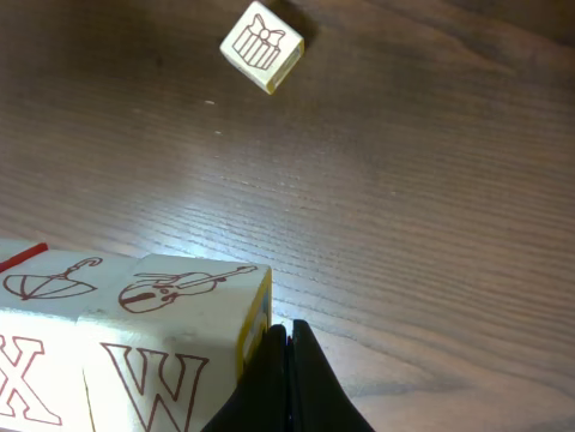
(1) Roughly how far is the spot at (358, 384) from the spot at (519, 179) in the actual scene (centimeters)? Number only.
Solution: 15.3
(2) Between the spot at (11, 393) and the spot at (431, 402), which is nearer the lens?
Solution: spot at (11, 393)
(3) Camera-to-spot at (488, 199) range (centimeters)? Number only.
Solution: 22.3
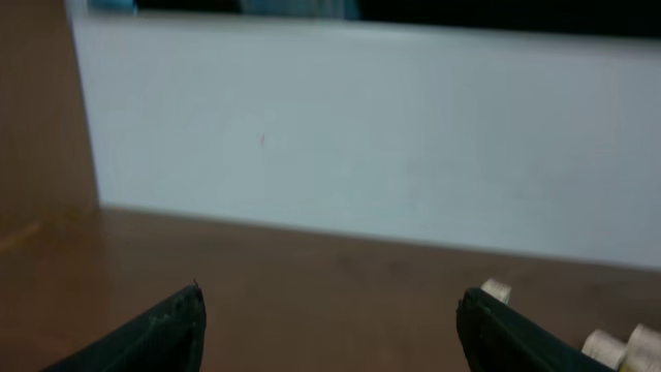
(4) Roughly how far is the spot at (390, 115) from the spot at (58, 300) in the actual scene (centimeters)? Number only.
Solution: 55.2
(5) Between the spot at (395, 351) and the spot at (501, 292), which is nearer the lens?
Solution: spot at (395, 351)
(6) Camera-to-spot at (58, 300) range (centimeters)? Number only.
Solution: 42.0
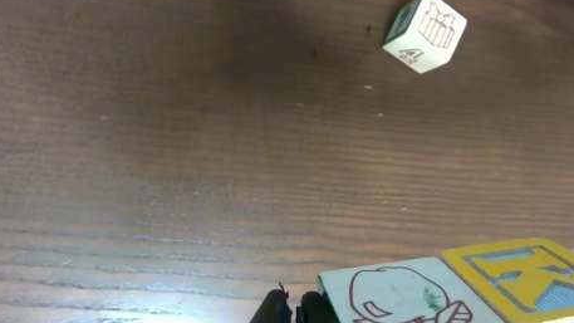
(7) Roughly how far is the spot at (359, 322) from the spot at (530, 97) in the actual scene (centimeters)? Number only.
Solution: 25.6
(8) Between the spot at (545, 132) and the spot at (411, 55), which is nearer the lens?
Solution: spot at (411, 55)
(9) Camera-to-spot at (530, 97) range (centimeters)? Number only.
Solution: 27.3
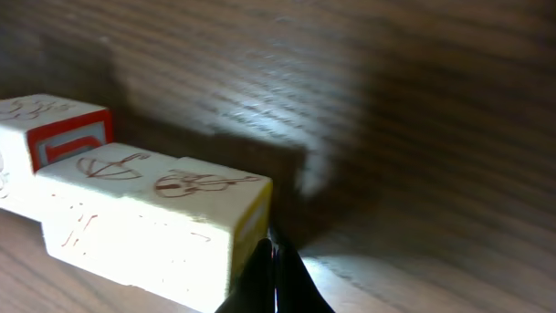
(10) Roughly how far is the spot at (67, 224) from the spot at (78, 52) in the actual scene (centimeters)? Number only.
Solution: 5.7
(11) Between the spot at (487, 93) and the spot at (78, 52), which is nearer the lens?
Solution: spot at (487, 93)
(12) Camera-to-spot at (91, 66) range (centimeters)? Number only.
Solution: 9.7
